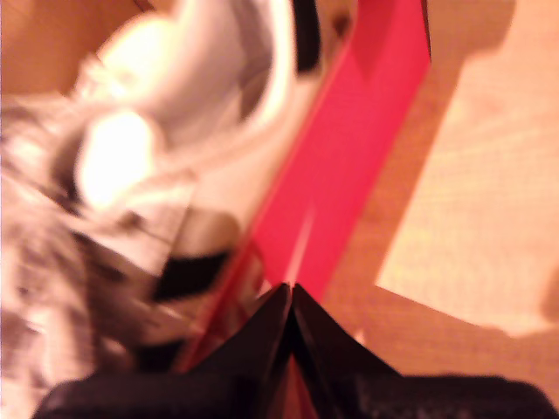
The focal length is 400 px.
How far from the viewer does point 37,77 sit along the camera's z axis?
24.3cm

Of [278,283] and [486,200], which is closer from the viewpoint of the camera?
[278,283]

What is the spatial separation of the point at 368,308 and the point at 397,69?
109mm

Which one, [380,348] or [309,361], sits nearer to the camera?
[309,361]

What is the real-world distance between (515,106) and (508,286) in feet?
0.294

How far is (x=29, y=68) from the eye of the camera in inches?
9.38

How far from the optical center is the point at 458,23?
227 mm

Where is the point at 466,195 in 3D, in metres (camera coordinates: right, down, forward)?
(0.083, -0.006, 0.181)

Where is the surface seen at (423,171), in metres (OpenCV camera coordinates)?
(0.068, -0.019, 0.194)

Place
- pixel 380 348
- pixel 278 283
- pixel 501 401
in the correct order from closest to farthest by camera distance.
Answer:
pixel 501 401 → pixel 278 283 → pixel 380 348

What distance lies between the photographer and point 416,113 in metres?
0.210

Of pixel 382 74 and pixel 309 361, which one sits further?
pixel 382 74

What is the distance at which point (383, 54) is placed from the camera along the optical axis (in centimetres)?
16.3

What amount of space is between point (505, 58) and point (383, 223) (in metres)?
0.108

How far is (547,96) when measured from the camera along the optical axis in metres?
0.188

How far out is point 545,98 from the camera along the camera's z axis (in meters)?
0.188

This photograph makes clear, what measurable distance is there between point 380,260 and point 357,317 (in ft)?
0.091

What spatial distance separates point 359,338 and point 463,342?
41 mm

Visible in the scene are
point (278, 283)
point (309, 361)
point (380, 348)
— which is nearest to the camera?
point (309, 361)

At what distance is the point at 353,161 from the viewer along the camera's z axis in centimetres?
17.0

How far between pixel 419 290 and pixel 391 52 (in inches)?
4.04

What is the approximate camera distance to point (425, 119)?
0.679ft

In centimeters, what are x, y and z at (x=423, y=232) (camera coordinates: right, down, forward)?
(6.3, 1.1, 18.1)
